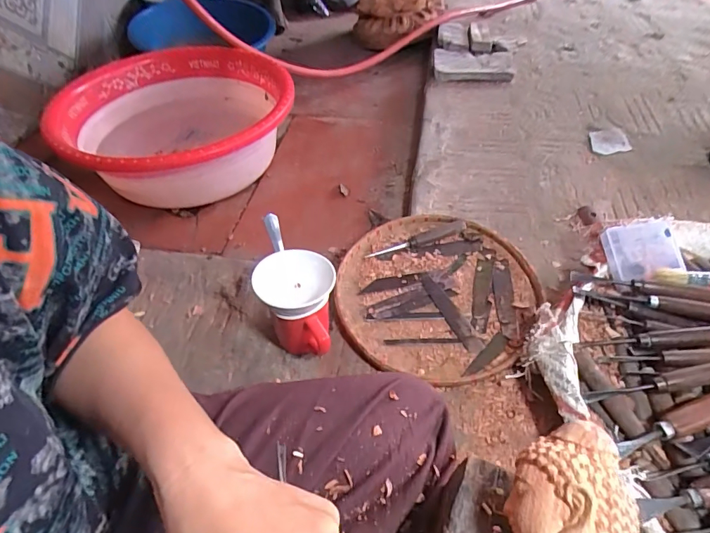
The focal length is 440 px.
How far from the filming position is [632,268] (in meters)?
0.569

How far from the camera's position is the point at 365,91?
121.3 cm

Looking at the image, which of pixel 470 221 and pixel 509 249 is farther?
pixel 470 221

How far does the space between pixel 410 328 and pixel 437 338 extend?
4.1cm

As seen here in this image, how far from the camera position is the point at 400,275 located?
2.215ft

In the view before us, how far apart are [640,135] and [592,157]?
0.126 m

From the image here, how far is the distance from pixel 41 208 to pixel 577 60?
1179 millimetres

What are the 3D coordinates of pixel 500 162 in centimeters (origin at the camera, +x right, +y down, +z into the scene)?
(28.6, -20.2, 85.0)

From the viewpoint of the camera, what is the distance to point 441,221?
2.429ft

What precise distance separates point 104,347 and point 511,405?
1.436 feet

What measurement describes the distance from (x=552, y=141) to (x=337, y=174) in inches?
17.48

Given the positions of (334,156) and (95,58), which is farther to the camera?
(95,58)

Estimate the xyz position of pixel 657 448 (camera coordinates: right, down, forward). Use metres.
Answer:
(0.308, 0.185, 0.439)

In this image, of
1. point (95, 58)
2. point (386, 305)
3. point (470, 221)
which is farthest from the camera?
point (95, 58)

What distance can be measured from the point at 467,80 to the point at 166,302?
0.847m

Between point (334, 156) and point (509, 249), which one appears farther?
point (334, 156)

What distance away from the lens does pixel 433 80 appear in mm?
1087

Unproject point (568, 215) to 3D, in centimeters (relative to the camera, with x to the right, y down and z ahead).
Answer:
(36.3, -8.6, 73.7)

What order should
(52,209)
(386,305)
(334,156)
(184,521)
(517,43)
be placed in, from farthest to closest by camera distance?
(517,43), (334,156), (386,305), (52,209), (184,521)

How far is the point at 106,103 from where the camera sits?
37.54 inches

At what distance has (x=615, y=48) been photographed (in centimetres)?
105.1

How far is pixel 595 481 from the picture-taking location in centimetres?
25.8

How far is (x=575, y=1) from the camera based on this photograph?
1.212 m
